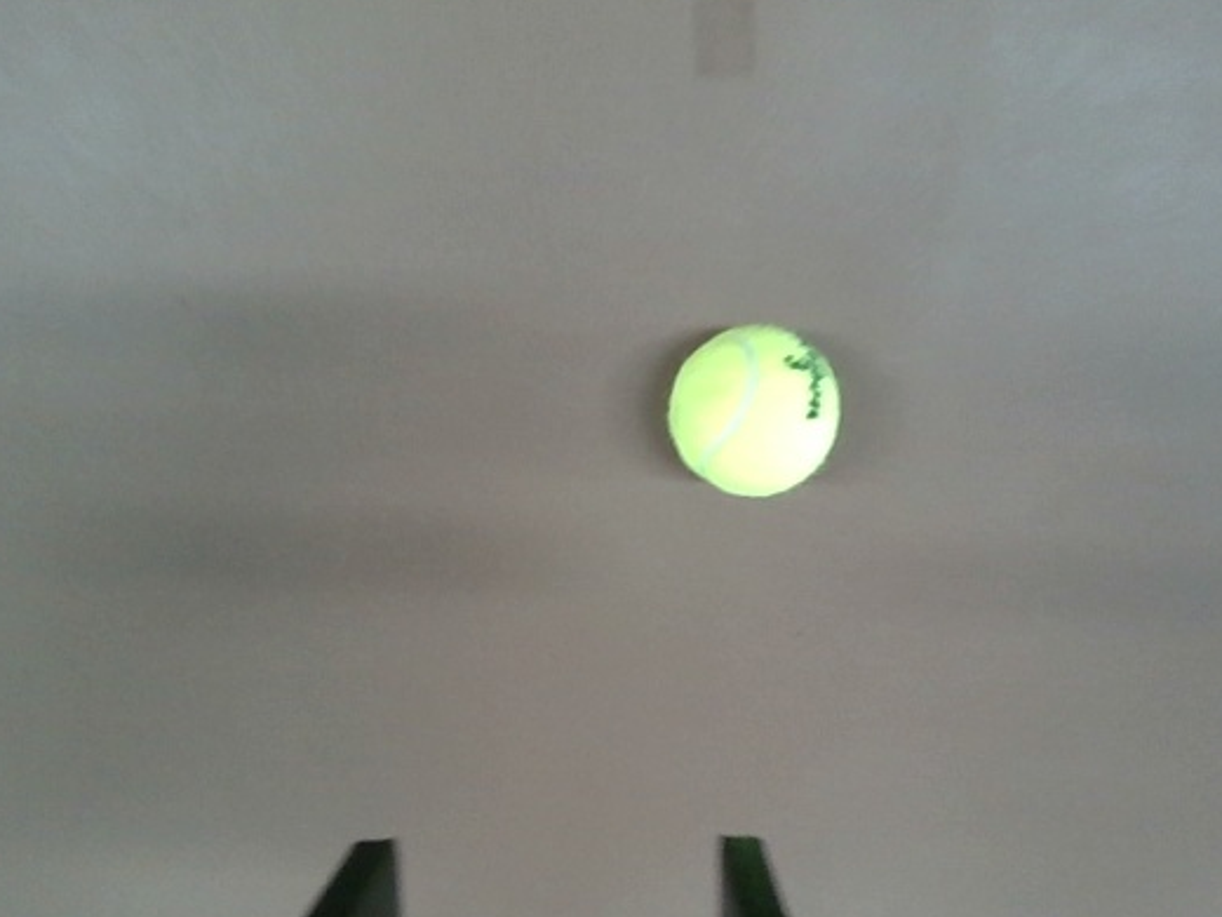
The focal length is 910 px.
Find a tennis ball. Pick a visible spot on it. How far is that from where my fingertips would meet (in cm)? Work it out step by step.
Where the fingertips would meet: at (558, 883), depth ≈ 16.4 cm
Tennis ball: at (753, 417), depth ≈ 35.0 cm
Ahead = object depth - fingertip depth = 35.0 - 16.4 = 18.6 cm
Right of the fingertips ≈ 6.3 cm
Down from the fingertips ≈ -10.9 cm
Straight-line distance = √(ahead² + right² + down²) = √(18.6² + 6.3² + (-10.9)²) = 22.5 cm
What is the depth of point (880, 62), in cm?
34.7
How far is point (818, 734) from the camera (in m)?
0.457
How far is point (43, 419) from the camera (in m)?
0.408
